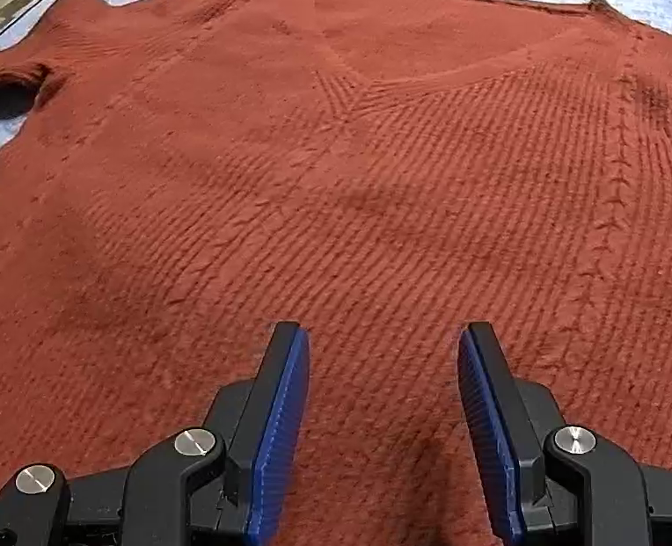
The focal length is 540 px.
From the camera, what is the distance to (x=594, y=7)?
0.840 feet

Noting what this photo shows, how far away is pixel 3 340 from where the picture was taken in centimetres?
17.7

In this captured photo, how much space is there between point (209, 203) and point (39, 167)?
0.345ft

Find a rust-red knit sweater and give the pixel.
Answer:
(384,177)

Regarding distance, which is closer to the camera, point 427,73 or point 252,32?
point 427,73

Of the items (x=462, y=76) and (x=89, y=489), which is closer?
(x=89, y=489)

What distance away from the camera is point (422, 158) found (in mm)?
208

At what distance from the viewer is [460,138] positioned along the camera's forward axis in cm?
21.2

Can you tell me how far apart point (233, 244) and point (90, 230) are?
0.202 ft

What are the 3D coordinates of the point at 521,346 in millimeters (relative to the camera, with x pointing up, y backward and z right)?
(-22, -148, 52)

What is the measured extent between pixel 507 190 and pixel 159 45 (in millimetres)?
218

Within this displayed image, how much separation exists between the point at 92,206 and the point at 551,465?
191 mm

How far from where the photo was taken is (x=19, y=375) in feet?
0.55

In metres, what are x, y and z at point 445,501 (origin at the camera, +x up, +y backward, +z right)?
(-0.061, -0.131, 0.027)

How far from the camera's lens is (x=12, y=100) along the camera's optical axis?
0.29m

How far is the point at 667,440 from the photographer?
12.9 cm

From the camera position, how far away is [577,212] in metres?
0.18

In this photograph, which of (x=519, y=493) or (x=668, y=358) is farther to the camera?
(x=668, y=358)
